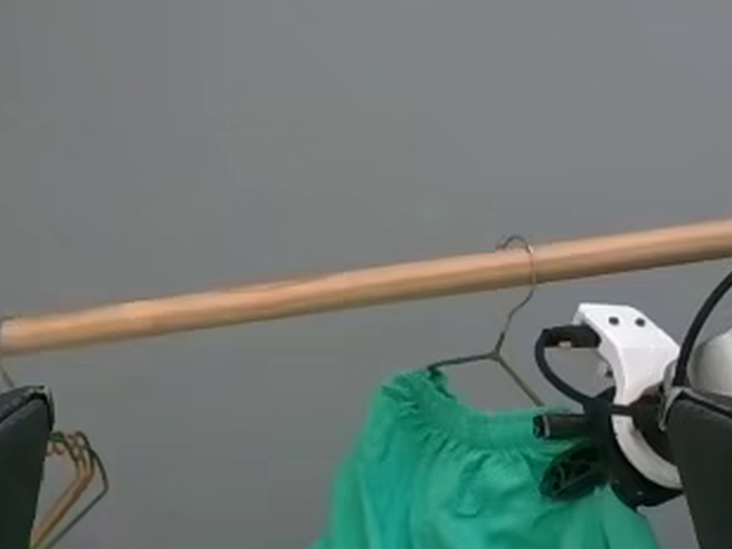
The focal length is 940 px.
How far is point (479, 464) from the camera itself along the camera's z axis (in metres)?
0.62

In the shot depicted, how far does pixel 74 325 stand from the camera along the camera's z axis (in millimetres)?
624

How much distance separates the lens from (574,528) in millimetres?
574

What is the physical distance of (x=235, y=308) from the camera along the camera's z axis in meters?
0.62

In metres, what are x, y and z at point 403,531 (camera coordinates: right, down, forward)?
(0.026, 0.184, 0.656)

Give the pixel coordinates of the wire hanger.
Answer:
(517,306)

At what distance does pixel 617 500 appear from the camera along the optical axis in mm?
548

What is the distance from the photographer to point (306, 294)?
60.0 centimetres

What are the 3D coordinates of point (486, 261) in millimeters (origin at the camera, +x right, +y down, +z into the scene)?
(73, -7, 595)

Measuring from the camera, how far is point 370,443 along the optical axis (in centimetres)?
66.3

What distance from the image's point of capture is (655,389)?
0.46m
